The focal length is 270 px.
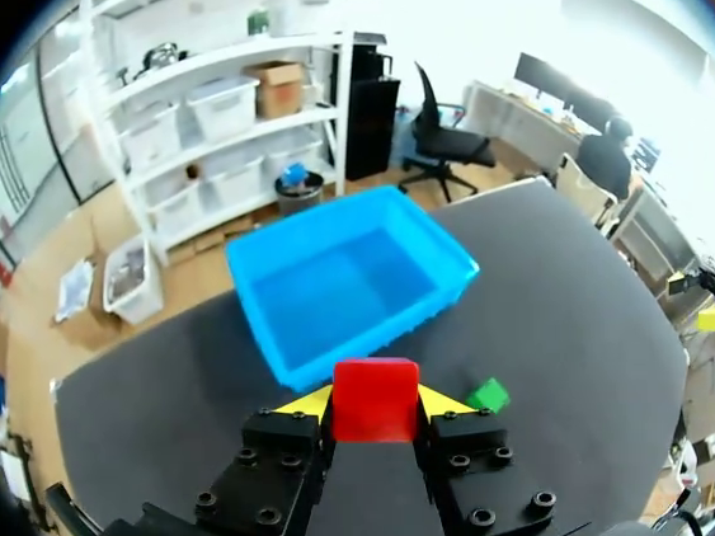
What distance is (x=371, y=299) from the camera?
319 mm

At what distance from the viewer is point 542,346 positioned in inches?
11.27

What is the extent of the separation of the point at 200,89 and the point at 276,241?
121.9 centimetres

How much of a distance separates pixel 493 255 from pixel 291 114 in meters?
1.135

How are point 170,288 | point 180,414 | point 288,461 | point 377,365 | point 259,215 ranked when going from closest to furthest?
point 288,461
point 377,365
point 180,414
point 170,288
point 259,215

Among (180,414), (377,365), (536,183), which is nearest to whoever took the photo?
(377,365)

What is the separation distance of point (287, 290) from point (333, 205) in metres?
0.116

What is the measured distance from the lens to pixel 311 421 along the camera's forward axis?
0.078m

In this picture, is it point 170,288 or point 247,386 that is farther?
point 170,288

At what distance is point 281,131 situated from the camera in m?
1.349

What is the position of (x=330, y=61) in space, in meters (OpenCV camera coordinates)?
(-0.184, -1.257, 1.269)

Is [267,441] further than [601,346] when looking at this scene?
No

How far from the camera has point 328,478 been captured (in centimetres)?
19.1

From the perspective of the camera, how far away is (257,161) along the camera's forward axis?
1.187 m

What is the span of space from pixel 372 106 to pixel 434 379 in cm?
155.2

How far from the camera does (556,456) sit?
0.189 m

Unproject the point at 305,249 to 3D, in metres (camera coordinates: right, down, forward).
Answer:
(-0.066, -0.024, 0.336)

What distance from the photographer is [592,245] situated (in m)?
0.437

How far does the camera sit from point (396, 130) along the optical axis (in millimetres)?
1676

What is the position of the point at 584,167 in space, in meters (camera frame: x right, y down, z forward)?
(1.433, -0.691, 1.165)

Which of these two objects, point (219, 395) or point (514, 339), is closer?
point (219, 395)

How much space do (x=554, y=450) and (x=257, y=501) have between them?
336 mm

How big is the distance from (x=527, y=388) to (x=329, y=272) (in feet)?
0.945
